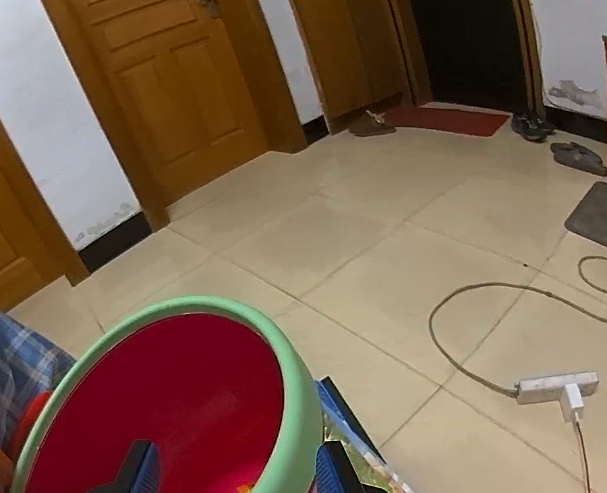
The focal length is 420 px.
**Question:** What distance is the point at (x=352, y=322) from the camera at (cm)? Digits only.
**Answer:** 104.6

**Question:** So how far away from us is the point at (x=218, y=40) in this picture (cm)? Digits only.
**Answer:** 203.9

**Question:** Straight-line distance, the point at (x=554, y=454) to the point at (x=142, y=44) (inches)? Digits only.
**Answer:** 86.0

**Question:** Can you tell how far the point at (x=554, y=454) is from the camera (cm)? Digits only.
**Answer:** 60.3

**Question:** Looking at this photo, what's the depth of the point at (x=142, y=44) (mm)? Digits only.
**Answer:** 1785

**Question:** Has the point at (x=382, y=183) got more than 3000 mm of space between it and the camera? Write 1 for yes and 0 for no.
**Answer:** 0

